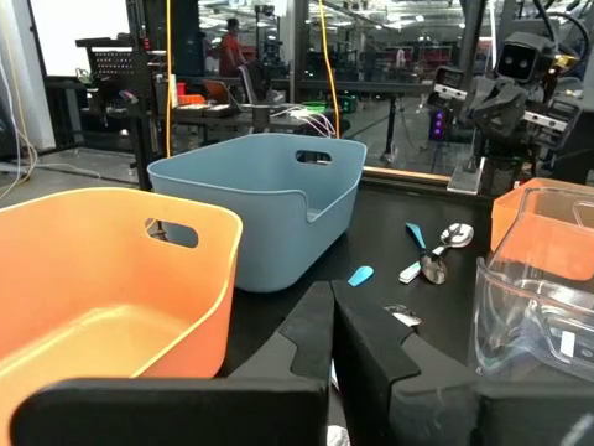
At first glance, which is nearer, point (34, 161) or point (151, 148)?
point (151, 148)

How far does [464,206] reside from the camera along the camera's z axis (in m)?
0.69

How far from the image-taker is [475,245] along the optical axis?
1.811 ft

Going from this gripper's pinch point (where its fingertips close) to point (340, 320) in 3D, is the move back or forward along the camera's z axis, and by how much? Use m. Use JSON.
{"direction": "back", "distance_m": 0.026}

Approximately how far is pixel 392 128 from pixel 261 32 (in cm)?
146.3

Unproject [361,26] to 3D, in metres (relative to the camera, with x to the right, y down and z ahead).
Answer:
(0.562, -1.703, 3.496)

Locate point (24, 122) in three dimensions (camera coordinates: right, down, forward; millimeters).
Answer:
(-2420, -893, 3489)

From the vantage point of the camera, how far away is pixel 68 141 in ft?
13.08

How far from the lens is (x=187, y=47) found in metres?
3.40

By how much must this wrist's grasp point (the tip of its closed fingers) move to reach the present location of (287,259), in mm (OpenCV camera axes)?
(-18, 16, 294)

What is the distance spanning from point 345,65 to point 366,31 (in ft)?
1.05

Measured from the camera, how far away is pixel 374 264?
0.50m

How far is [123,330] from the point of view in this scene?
35.5 cm

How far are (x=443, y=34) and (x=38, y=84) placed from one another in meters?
3.50

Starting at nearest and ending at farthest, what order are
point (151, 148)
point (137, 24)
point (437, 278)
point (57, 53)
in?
1. point (437, 278)
2. point (137, 24)
3. point (151, 148)
4. point (57, 53)

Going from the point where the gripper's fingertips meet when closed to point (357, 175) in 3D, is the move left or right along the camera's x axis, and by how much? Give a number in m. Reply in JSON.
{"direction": "right", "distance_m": 0.072}

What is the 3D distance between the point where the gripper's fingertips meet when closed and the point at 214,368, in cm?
20.5

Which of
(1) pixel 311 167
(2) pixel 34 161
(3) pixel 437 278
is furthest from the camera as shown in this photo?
(2) pixel 34 161

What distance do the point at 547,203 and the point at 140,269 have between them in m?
0.43

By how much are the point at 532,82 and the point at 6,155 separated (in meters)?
4.31

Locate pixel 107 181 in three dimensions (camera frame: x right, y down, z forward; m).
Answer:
(-1.682, -0.365, 3.508)

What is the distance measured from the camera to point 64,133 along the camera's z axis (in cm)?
390.8

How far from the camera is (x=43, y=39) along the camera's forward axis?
3.21 m

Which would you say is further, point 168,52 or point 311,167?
point 168,52

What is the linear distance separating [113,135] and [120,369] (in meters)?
4.18

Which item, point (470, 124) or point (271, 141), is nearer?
point (470, 124)

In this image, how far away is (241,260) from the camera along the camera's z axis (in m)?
0.39
